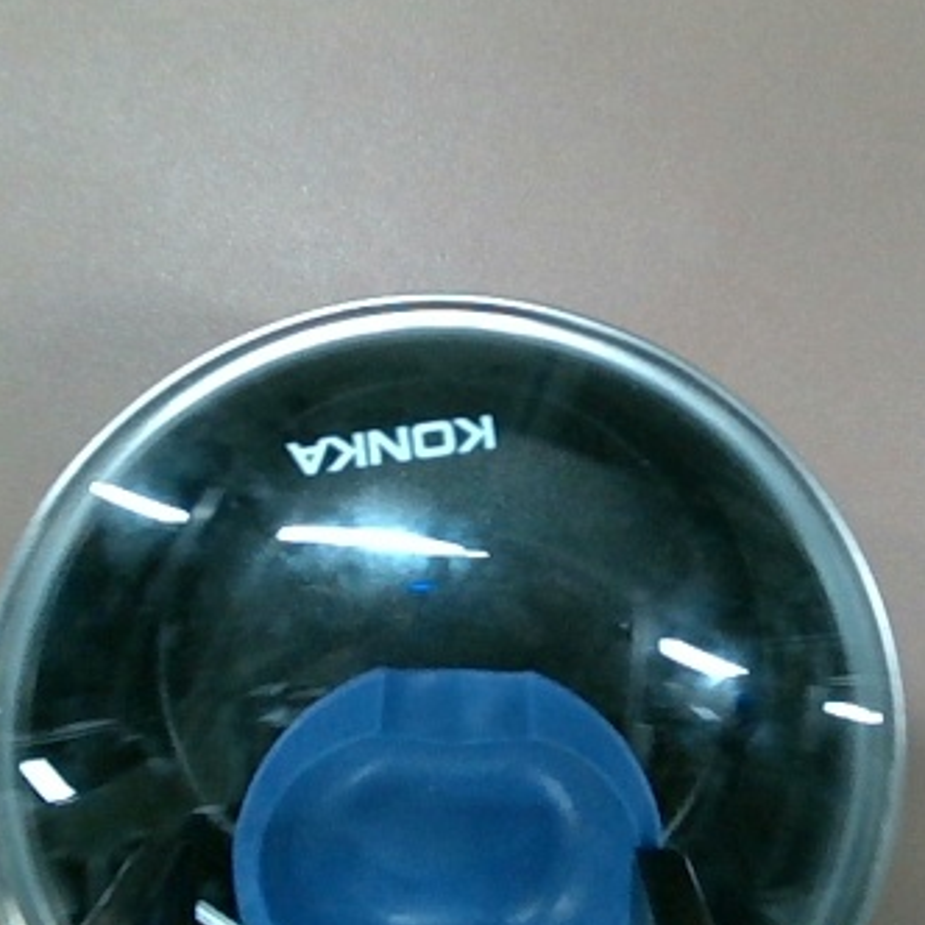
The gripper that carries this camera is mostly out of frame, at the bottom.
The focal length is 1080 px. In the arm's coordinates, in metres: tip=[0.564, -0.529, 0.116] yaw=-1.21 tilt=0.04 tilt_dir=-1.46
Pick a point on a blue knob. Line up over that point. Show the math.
Blue knob: pixel (447, 853)
Spot straight below the gripper: (411, 894)
Error right in the image ≈ 0.006 m
Error up in the image ≈ 0.014 m
Image right, in the arm's axes = (cos(yaw), sin(yaw)) = (cos(-1.21), sin(-1.21)) = (0.353, -0.936)
Image up, in the arm's axes = (-sin(yaw), cos(yaw)) = (0.936, 0.353)
Move = error right × image right + error up × image up = 0.006 × (0.353, -0.936) + 0.014 × (0.936, 0.353) = (0.015, -0.001) m
Target = tip + move = (0.564, -0.529) + (0.015, -0.001) = (0.579, -0.530) m
Distance to move = √(0.015² + (-0.001)²) = 0.015 m
Lined up already (within 0.02 m)? 0.015 < 0.02, so yes
